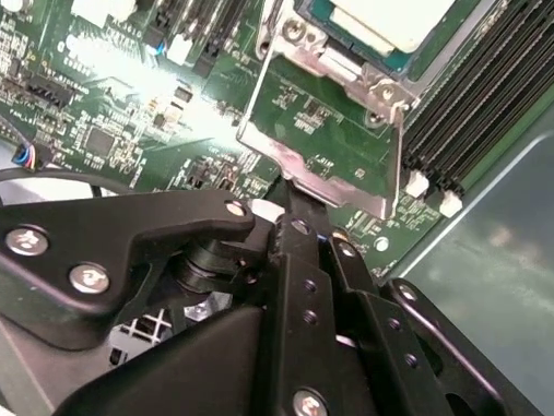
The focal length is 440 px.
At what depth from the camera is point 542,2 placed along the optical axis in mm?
171

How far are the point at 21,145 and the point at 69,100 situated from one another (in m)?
0.029

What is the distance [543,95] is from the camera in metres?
0.189

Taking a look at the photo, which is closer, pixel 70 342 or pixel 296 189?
pixel 70 342

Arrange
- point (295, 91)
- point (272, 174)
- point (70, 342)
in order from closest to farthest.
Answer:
point (70, 342), point (295, 91), point (272, 174)

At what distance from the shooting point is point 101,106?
188mm

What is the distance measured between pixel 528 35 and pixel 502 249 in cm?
9.2

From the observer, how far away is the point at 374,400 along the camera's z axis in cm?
7.9

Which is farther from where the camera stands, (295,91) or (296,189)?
(295,91)

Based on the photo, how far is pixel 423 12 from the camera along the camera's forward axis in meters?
0.164

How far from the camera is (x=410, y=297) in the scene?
11.9 centimetres

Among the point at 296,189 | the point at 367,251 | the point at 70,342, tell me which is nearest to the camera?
the point at 70,342

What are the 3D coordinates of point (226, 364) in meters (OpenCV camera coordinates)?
(-0.008, 0.026, 0.071)

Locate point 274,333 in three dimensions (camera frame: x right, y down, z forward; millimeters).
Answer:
(0, 22, 74)

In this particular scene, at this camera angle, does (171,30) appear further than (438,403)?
Yes

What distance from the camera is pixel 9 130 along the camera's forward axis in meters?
0.192

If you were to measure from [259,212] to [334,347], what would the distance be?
2.58 inches

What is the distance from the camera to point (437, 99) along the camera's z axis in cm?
18.7

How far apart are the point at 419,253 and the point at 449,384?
13.2cm

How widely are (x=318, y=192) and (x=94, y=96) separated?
0.107 meters

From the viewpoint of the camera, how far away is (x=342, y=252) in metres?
0.128

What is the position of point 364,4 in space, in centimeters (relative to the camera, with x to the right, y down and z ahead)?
(3.2, -7.5, 16.3)

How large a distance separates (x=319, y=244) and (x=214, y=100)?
0.294 feet
